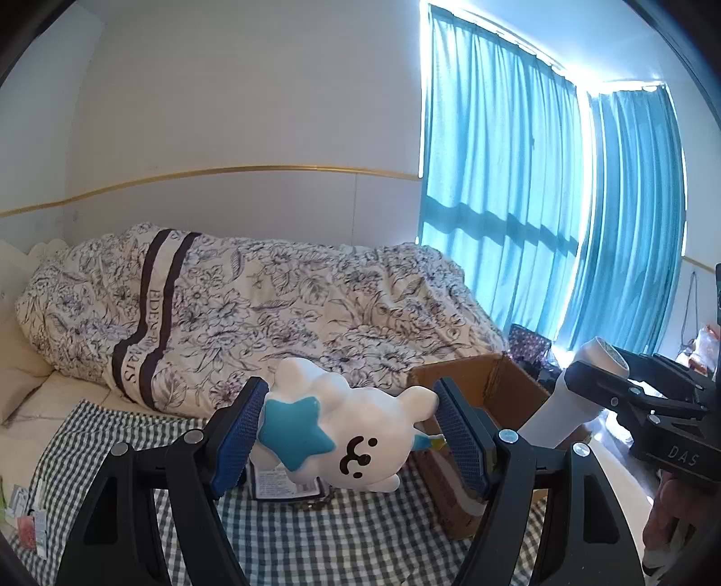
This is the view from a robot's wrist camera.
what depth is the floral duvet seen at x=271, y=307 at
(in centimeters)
It's 75.3 centimeters away.
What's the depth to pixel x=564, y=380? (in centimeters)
Estimated at 12.8 centimeters.
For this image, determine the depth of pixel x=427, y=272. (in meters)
It's 0.830 meters away.
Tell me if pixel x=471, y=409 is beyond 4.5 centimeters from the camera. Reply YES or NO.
YES
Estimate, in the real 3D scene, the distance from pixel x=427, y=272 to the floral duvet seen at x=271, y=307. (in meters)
About 0.478 meters.
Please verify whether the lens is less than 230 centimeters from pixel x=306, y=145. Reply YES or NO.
YES
